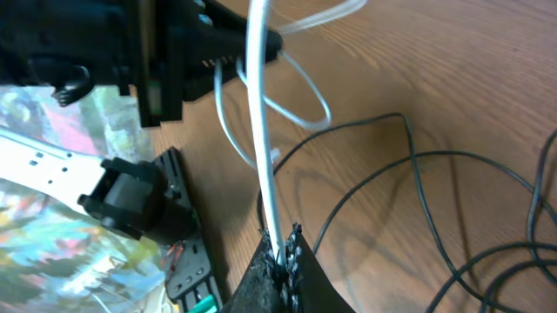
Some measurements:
The z-distance from the camera to the white strip near [277, 243] is 8.4 centimetres.
Depth aside, aligning with the white strip near [277, 243] needs a move of 0.1 centimetres to the right and 1.2 centimetres up.
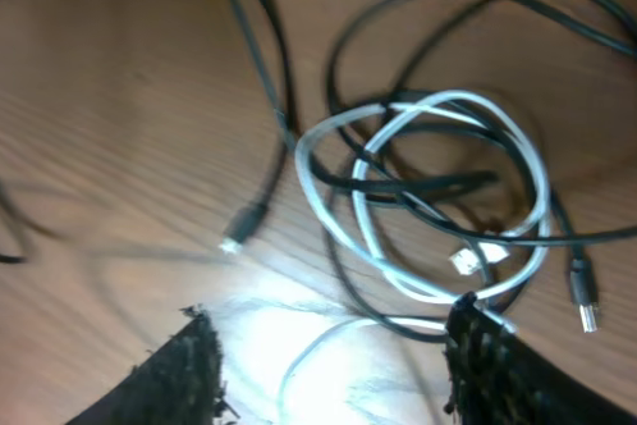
The z-distance from the camera to the black plug near [246, 222] is 24.8 centimetres.
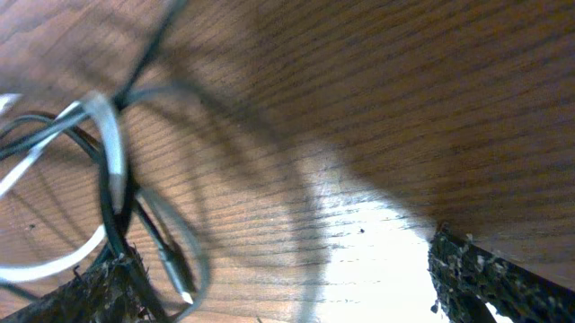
The z-distance from the camera to the white strip near [14, 274] is 26.1 centimetres.
